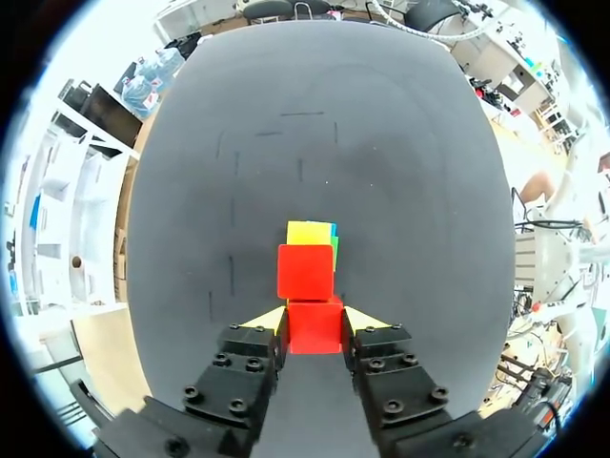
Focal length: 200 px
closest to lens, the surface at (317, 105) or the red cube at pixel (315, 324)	The red cube at pixel (315, 324)
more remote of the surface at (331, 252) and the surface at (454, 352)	The surface at (454, 352)
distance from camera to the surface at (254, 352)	7 centimetres
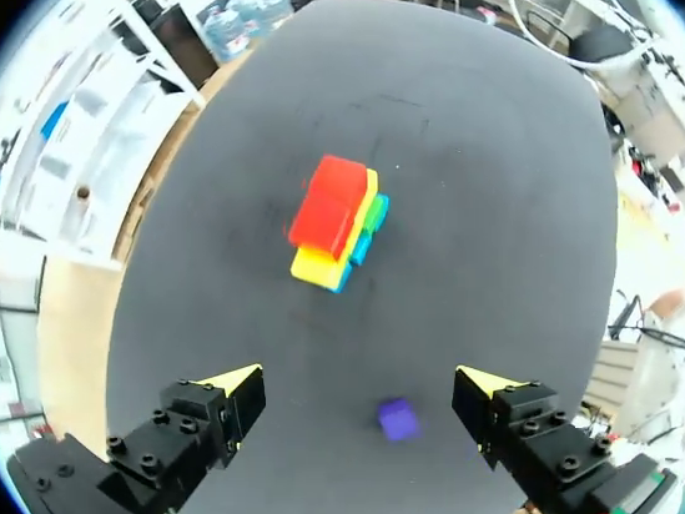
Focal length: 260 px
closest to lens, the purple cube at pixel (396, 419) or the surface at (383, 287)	The purple cube at pixel (396, 419)
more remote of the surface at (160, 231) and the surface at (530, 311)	The surface at (160, 231)
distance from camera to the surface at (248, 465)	23 centimetres
